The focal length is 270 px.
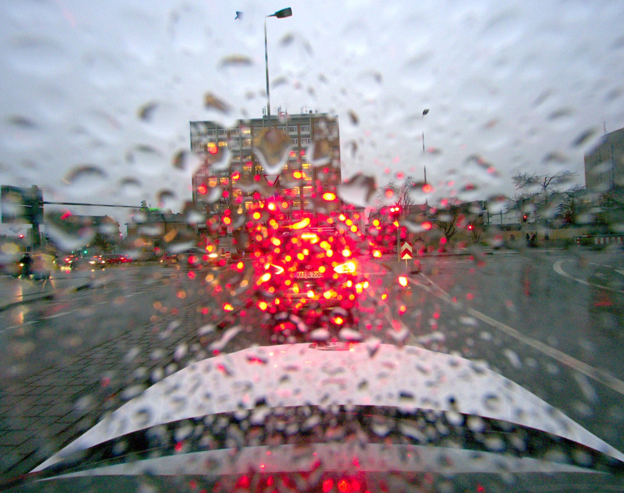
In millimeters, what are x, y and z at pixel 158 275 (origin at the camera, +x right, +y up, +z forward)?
(-30439, -5737, 56398)

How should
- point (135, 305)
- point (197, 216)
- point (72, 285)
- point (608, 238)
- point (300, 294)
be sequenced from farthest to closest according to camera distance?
point (197, 216) → point (608, 238) → point (72, 285) → point (135, 305) → point (300, 294)

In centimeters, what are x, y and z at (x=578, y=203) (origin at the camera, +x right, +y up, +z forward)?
(4037, 648, 3897)

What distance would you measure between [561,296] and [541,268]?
6.33 metres

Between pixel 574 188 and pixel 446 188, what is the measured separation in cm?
4414

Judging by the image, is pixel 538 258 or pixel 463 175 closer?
pixel 463 175

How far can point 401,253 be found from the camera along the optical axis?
12.3 m

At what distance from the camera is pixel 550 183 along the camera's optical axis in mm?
43123

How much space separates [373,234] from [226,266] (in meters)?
20.7

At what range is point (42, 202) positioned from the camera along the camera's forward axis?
64.1ft

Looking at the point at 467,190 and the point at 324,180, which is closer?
the point at 467,190

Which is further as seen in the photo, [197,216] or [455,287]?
[197,216]

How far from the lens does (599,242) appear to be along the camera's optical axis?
20795mm

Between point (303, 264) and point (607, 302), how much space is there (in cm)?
686

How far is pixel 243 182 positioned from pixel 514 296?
11.0 meters

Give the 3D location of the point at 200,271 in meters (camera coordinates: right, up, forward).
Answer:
(-11.29, -2.55, 28.61)

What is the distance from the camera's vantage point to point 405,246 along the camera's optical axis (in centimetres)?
1223

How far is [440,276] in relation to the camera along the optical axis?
1162 cm

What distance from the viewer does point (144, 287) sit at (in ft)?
181

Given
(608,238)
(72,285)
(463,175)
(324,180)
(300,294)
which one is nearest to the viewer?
(300,294)

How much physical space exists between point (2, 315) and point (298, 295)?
27.2ft

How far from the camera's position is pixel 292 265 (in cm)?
489

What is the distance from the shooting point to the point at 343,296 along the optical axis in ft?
15.7
